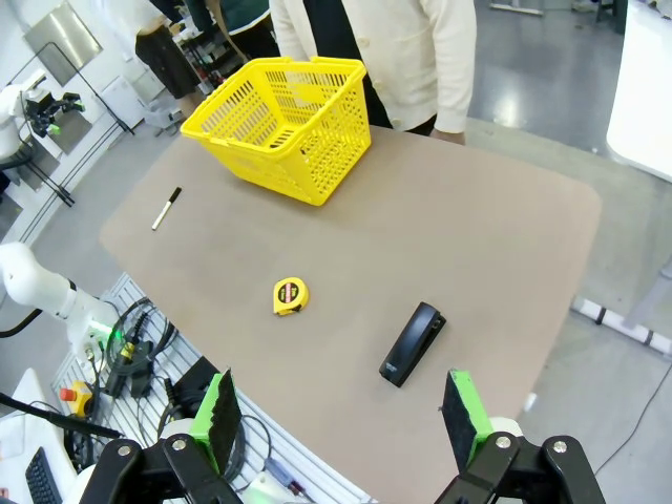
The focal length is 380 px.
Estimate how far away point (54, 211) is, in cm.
352.2
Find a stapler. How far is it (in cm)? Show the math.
Position in the image: (412, 343)
Edges: (387, 380), (435, 309)
Size in the image = sqrt((435 - 387)^2 + (380 - 309)^2) = 86 px
Actual size: about 11.4 cm
Distance = focal length * actual size / size in the image = 380 * 11.4 / 86 = 50.4 cm
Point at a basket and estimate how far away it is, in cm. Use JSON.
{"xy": [315, 158], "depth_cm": 63.5}
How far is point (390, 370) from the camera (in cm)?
48.6
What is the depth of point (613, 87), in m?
1.770
